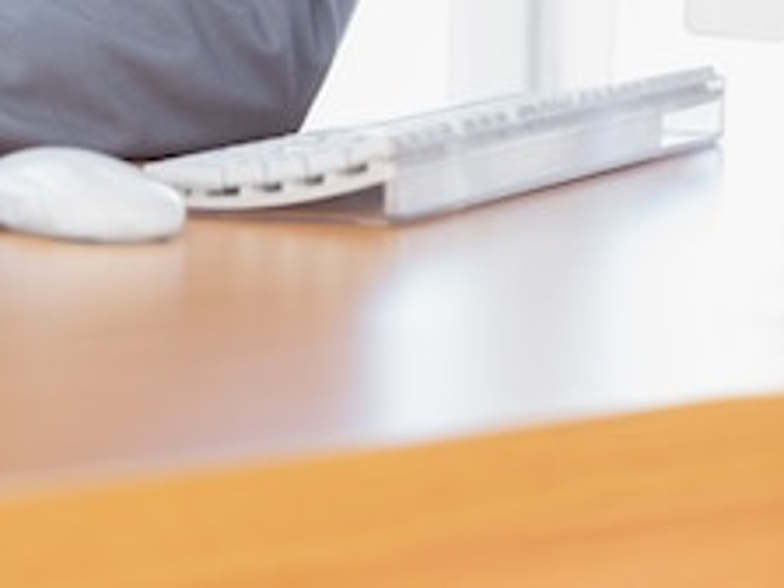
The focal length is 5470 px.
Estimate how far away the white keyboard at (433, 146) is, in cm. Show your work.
Edges: (185, 205), (723, 114)
Real size ≈ 21.7 cm
Size in the image = √((723 − 185)² + (205 − 114)²) = 546 px
Depth = focal length × real size / size in the image = 5470 × 21.7 / 546 = 217.4 cm
